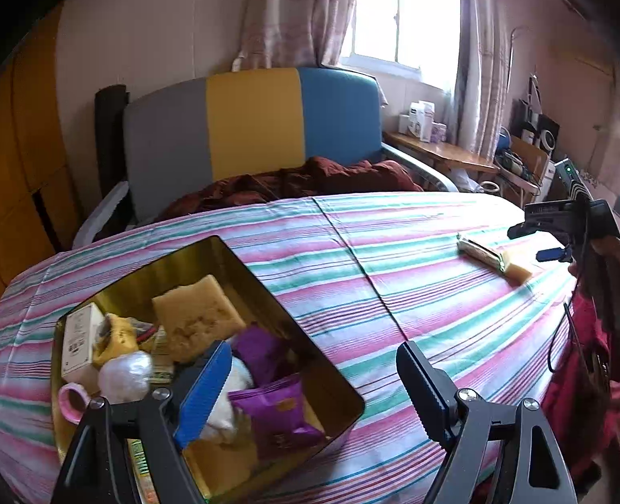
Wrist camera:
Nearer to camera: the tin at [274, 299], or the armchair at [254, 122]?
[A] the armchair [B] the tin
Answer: B
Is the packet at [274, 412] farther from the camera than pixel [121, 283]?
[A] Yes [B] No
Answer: B
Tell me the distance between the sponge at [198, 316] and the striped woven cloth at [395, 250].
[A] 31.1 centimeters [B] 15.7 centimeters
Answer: A
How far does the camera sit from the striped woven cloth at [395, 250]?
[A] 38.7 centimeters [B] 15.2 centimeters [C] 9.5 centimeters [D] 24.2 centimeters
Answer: A
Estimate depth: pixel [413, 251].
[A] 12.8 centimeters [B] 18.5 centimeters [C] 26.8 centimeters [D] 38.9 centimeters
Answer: D
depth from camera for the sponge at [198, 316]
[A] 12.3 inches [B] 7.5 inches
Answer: B
